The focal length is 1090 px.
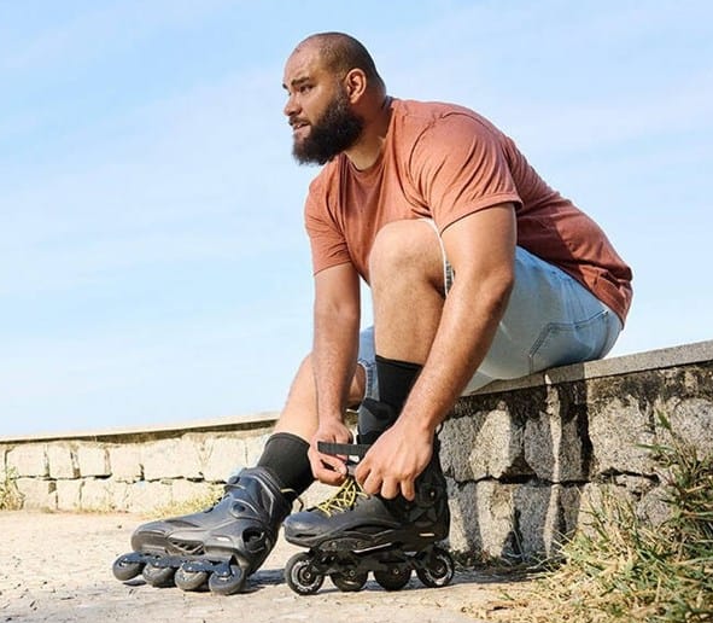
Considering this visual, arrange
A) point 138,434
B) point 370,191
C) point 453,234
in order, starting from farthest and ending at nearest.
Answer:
point 138,434, point 370,191, point 453,234

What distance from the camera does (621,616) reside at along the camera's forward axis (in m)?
2.13

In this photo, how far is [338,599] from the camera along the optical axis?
2.71 meters

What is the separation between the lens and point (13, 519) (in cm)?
685

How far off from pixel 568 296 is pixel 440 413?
72cm

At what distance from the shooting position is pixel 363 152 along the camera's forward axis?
3.01 metres

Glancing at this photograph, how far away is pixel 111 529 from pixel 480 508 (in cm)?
272

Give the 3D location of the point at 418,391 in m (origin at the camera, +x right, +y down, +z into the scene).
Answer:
(0.14, 0.18, 2.49)

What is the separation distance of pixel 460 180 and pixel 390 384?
0.53 m

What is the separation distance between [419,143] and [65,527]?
394cm

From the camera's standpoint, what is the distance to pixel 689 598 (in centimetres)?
205

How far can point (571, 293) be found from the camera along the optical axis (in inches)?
120

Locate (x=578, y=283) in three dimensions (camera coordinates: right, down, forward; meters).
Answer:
(0.64, -0.08, 3.12)

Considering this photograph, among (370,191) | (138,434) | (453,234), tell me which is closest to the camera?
(453,234)

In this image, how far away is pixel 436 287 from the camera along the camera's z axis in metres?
2.65

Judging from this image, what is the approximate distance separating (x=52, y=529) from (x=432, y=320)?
3.84m

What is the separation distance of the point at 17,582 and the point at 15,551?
125 cm

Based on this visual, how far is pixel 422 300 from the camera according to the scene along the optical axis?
2640 mm

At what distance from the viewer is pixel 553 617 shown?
7.61 ft

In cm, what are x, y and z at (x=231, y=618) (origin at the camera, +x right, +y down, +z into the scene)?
(-29, 70, 248)

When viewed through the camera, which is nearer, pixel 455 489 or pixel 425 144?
pixel 425 144

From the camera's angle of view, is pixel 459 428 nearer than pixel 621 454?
No

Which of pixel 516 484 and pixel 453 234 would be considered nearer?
pixel 453 234
